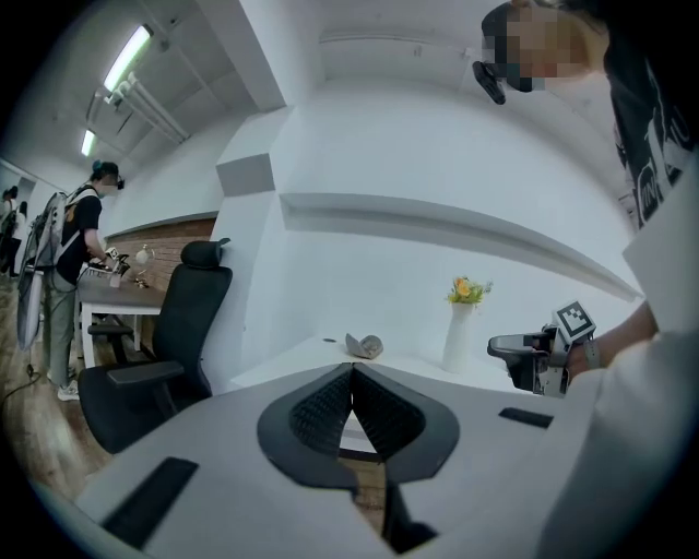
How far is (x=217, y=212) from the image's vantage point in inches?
37.02

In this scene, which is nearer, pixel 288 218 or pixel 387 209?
pixel 387 209

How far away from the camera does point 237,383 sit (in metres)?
0.259

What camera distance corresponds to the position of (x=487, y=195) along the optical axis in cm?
70.6

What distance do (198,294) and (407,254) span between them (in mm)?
1059

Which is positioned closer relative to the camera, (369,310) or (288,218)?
(369,310)

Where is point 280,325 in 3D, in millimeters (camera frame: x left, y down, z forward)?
(394, 264, 863)

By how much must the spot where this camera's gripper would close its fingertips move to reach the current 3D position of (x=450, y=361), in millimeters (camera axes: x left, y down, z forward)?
(-337, 233, 370)

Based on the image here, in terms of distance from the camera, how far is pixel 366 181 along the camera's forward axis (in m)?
0.782

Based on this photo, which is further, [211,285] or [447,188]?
[447,188]

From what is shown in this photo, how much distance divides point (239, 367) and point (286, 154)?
1.198 metres

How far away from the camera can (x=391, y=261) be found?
87.1 cm

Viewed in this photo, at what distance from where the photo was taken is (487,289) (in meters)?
0.458

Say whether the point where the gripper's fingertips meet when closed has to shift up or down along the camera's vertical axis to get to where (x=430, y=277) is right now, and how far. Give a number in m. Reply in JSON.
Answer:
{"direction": "up", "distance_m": 0.060}

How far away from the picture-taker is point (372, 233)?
909 mm

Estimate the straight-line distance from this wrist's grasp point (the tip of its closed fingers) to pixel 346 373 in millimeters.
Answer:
19

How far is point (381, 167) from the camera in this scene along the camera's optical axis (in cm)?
79.0

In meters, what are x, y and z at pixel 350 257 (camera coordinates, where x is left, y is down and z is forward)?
(0.002, -0.121, 0.896)

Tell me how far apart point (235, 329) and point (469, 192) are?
139.8 cm

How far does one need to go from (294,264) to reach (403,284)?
62.0cm

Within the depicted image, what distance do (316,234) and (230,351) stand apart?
0.778 metres

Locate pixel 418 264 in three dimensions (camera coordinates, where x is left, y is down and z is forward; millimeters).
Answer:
(-373, -78, 855)

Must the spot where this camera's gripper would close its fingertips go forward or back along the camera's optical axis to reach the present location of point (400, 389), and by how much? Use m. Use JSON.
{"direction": "back", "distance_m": 0.038}

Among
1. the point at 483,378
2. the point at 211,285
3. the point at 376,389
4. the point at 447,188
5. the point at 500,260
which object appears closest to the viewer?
the point at 376,389

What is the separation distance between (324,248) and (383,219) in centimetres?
38.1

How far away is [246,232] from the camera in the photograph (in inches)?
30.48

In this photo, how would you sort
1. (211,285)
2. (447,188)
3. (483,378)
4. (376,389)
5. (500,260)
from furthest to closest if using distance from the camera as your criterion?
(500,260)
(447,188)
(211,285)
(483,378)
(376,389)
